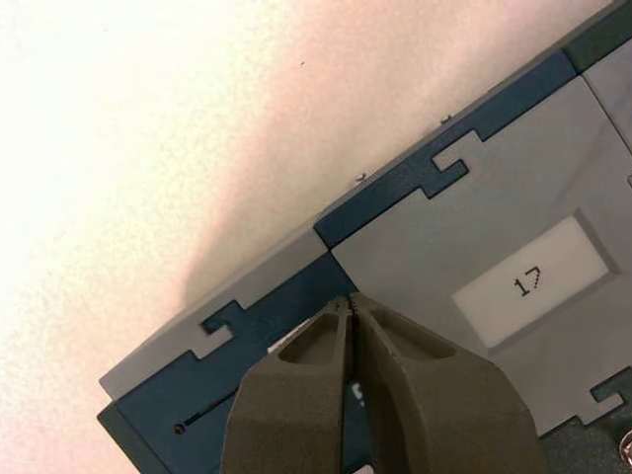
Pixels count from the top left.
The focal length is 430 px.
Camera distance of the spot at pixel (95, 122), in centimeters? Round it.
23 cm
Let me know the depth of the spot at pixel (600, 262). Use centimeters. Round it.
14 cm
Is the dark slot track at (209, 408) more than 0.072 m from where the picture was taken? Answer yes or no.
yes
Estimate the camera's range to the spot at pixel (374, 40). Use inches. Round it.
9 in
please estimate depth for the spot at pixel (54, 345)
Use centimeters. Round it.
25 cm
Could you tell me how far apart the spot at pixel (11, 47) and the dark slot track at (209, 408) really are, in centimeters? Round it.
22 cm
